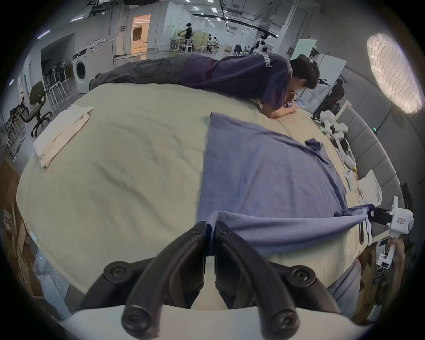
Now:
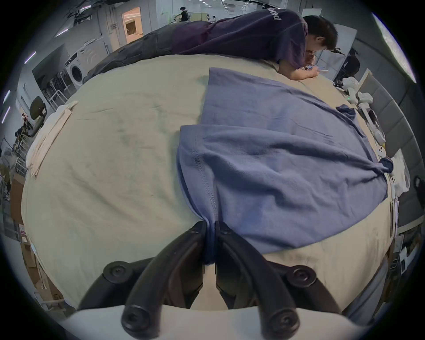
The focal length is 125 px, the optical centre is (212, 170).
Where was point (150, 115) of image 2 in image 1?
[172, 144]
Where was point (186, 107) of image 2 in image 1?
[196, 142]
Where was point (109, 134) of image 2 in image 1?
[139, 151]
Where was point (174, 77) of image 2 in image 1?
[185, 113]
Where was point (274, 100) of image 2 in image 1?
[252, 141]
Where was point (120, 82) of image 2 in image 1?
[137, 103]
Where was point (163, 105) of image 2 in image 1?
[180, 138]
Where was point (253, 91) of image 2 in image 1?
[239, 134]
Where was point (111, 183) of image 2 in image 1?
[148, 186]
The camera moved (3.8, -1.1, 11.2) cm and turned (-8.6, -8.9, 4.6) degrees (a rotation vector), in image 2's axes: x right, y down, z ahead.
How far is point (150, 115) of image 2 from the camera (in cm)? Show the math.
Match in image 1: (172, 144)
Lens distortion: too large to triangulate
Estimated depth ≈ 16.7 cm
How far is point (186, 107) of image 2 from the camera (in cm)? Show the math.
Match in image 1: (196, 142)
Lens distortion: too large to triangulate
Estimated depth ≈ 17.6 cm
